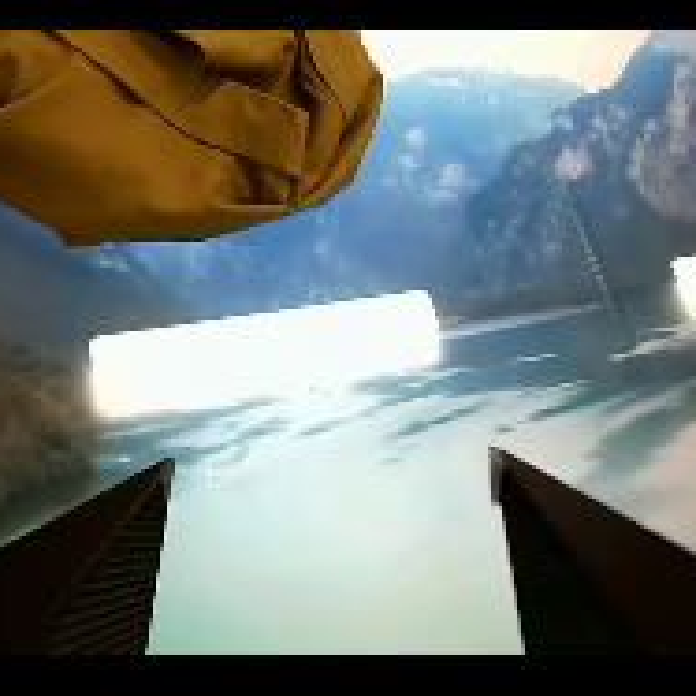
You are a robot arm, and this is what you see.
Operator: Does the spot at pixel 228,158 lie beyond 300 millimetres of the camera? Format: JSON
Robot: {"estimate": true}
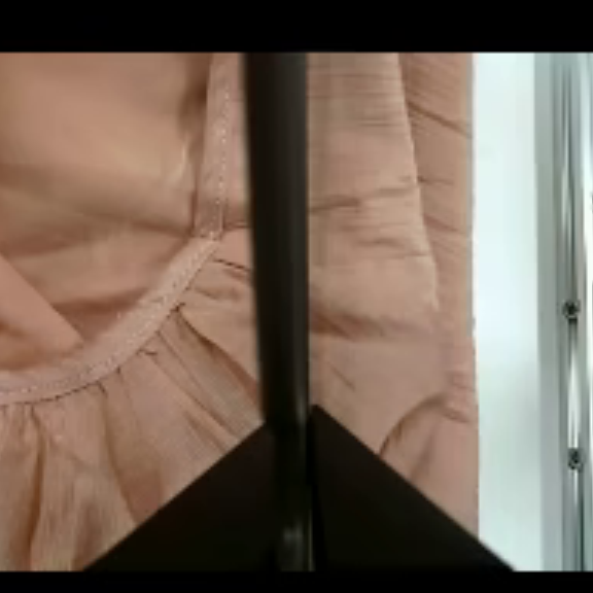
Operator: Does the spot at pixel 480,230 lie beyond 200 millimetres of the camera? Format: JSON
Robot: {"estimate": true}
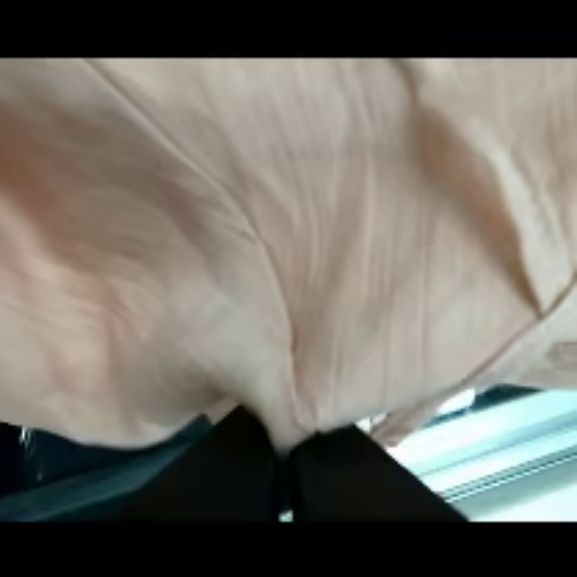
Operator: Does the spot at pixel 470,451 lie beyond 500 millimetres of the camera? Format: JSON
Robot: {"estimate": false}
